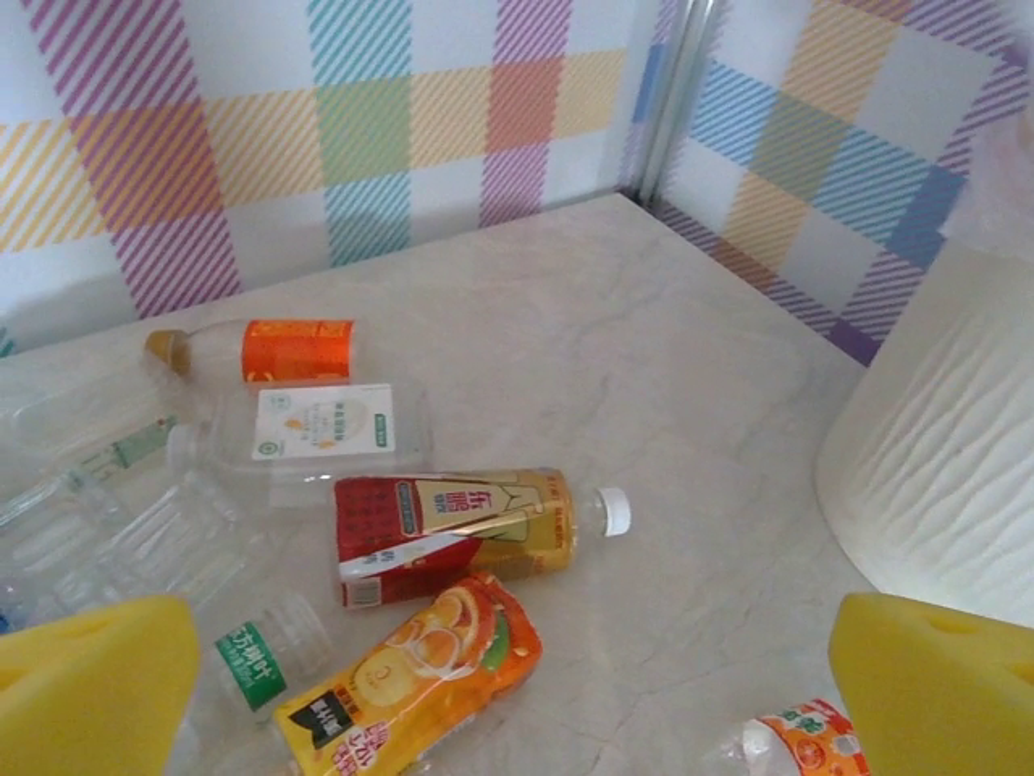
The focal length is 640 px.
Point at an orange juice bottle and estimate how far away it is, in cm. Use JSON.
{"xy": [412, 666], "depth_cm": 30.0}
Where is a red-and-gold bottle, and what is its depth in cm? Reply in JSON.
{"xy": [456, 535], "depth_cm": 35.1}
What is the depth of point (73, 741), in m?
0.069
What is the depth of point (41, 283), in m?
0.473
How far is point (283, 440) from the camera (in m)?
0.397
